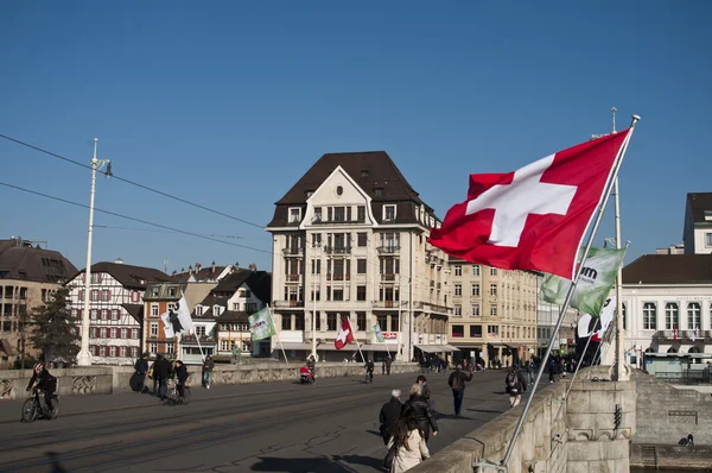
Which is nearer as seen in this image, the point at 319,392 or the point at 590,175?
the point at 590,175

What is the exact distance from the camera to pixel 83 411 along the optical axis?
84.9ft

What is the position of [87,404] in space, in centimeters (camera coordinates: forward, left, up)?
(2806, 833, -520)

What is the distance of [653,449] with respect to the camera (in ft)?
142

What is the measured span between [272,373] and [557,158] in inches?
1615

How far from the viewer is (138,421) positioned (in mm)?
24297

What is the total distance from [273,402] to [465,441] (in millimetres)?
24389

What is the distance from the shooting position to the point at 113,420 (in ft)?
79.9

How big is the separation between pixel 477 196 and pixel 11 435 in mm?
13571

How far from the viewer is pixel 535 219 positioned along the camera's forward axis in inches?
405

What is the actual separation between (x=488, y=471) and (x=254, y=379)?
3872 cm

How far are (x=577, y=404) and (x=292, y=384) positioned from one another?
2527cm

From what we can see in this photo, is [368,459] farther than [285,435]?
No

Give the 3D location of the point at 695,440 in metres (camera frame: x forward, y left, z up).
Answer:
(43.75, -16.43, -9.83)

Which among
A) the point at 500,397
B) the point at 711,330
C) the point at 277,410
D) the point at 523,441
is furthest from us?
the point at 711,330

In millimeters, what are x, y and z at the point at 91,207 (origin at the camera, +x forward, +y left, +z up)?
(32062, 9350, 1030)

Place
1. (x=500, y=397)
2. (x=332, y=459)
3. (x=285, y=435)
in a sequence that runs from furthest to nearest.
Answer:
(x=500, y=397), (x=285, y=435), (x=332, y=459)

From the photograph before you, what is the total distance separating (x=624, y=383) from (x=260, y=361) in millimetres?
53054

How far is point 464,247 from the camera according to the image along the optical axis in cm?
1074

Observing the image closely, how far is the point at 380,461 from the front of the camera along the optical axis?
17.4m

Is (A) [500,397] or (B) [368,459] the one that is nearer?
(B) [368,459]

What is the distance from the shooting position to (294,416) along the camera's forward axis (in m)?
26.9

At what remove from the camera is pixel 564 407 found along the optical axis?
2333cm
